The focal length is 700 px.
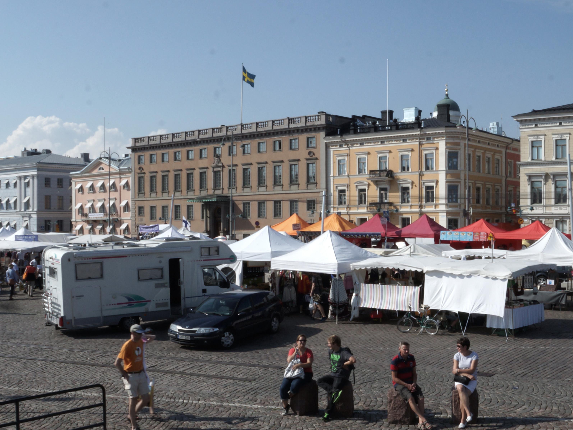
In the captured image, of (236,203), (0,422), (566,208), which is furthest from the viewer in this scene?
(236,203)

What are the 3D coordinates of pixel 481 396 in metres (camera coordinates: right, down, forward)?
(3.59, 3.36, 12.46)

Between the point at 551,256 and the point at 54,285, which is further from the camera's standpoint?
the point at 551,256

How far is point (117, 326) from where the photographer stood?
22.6 meters

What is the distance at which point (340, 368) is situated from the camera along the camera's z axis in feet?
37.0

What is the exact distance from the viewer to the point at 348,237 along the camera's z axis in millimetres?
50229

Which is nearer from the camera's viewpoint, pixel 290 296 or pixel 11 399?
pixel 11 399

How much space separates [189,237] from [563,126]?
35.7 metres

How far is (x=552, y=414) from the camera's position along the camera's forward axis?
435 inches

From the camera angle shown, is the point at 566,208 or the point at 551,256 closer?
the point at 551,256

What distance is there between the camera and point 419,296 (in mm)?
22673

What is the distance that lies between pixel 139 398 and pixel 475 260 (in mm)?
14053

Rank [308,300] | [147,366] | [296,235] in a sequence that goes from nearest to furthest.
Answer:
[147,366] → [308,300] → [296,235]

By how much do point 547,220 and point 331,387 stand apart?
2013 inches

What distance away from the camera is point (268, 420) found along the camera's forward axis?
11.3 m

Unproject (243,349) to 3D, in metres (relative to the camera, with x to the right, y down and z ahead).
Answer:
(-1.16, 3.65, 19.05)

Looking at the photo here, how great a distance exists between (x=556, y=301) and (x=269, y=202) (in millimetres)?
50191

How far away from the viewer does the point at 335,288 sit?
24.3 m

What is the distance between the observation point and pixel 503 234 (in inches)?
1511

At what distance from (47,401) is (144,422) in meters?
2.64

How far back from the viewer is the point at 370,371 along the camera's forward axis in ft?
50.0

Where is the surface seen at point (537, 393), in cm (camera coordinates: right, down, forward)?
(475, 339, 1267)

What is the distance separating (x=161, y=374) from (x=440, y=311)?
961 cm
